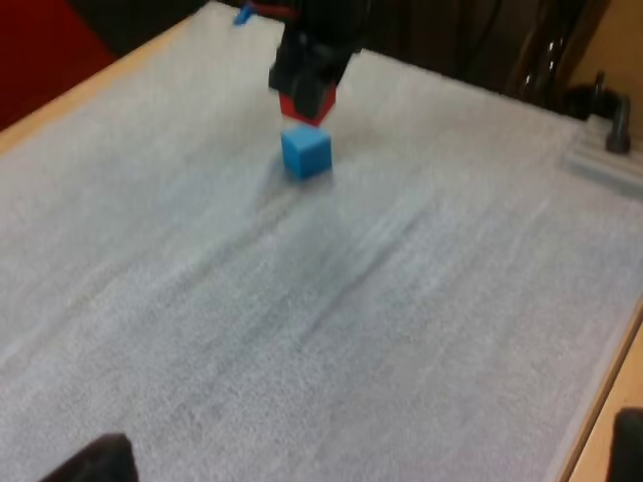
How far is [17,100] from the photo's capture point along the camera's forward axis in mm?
990

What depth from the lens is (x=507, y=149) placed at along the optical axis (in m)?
0.676

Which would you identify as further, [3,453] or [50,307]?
[50,307]

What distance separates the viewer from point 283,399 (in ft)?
1.594

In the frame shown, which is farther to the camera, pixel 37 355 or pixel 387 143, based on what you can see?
pixel 387 143

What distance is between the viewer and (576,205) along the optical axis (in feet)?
2.013

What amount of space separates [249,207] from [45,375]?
9.67 inches

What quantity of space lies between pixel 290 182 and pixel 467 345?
0.266 m

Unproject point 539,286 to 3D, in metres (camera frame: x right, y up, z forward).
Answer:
(0.182, -0.031, 0.548)

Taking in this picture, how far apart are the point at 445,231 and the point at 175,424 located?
0.304 meters

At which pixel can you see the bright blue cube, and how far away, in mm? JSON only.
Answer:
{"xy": [305, 153], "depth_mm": 636}

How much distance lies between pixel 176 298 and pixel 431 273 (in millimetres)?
235

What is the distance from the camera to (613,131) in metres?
0.663

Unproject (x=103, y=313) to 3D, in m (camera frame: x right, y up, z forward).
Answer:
(-0.207, -0.056, 0.552)

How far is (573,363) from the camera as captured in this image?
495 mm

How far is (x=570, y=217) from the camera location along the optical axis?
0.603 metres

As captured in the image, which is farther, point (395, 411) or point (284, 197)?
point (284, 197)

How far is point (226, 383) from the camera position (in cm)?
49.8
